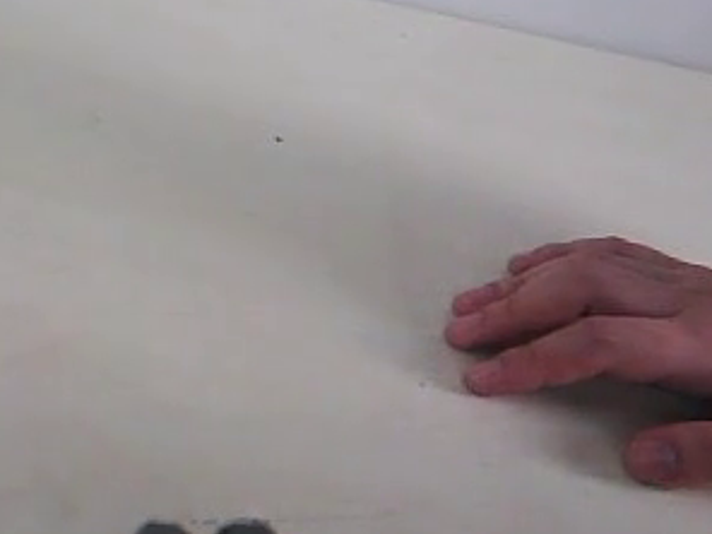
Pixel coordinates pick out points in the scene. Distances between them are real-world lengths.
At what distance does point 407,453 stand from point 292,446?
0.04 m

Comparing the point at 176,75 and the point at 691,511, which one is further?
the point at 176,75

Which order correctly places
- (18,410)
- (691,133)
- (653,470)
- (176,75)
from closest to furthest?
(18,410) < (653,470) < (176,75) < (691,133)

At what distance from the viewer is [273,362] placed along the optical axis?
0.40 m

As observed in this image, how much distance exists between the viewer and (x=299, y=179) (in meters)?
0.51

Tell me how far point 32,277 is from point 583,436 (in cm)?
19.9

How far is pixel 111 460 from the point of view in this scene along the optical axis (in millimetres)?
346

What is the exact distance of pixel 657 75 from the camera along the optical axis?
0.71m

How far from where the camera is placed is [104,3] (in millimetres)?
587

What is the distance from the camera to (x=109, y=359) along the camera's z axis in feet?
1.25

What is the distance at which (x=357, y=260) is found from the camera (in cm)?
46.9

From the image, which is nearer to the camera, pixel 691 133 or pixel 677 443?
pixel 677 443

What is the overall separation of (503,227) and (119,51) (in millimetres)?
195

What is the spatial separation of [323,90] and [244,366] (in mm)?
218

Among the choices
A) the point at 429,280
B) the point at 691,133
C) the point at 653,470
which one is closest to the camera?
the point at 653,470

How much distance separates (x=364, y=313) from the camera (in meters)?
0.44

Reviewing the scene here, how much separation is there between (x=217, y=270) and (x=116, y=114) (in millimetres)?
108

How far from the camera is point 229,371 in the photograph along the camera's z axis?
0.39 metres

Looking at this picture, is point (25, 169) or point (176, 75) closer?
point (25, 169)

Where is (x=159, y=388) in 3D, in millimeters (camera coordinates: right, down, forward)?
(-63, 39, 377)

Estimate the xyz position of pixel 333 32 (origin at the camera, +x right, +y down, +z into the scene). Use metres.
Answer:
(-0.013, -0.125, 0.635)

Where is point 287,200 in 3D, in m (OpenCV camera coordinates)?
(-0.028, -0.027, 0.488)
